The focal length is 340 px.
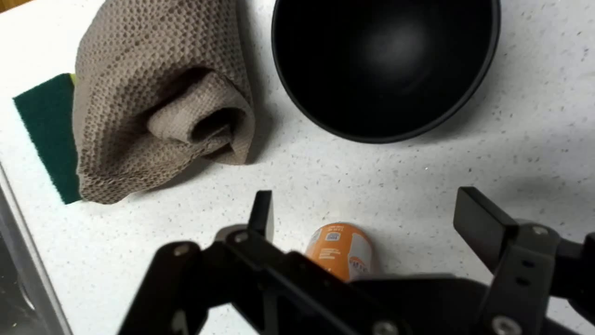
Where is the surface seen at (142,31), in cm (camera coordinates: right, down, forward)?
(-10.8, -9.0, 23.3)

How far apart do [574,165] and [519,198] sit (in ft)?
0.132

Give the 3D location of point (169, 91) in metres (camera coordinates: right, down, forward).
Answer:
(-0.095, -0.052, 0.245)

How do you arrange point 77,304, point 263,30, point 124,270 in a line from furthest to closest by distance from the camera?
1. point 77,304
2. point 124,270
3. point 263,30

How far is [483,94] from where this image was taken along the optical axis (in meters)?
0.236

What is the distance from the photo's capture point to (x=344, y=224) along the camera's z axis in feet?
0.930

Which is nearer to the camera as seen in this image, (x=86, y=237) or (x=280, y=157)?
(x=280, y=157)

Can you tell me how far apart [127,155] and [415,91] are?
23.1 cm

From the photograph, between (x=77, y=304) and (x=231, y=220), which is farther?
(x=77, y=304)

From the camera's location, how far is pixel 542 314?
0.071 m

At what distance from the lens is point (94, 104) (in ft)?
0.785

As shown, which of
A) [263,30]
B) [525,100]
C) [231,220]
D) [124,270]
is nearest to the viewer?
[525,100]

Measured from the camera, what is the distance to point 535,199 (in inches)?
9.67

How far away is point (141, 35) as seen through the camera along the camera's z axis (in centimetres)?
23.1

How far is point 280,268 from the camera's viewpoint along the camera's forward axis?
3.57 inches

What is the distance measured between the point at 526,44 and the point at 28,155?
17.93 inches

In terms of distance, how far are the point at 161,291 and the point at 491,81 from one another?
0.783 feet

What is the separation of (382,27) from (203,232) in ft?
0.777

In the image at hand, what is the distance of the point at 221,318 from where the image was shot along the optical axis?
13.69 inches

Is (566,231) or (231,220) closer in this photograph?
(566,231)

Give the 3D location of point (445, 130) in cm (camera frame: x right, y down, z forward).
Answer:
(10.6, -2.4, 24.8)

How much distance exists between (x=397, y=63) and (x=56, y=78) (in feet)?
0.954

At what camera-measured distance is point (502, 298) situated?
0.075 m
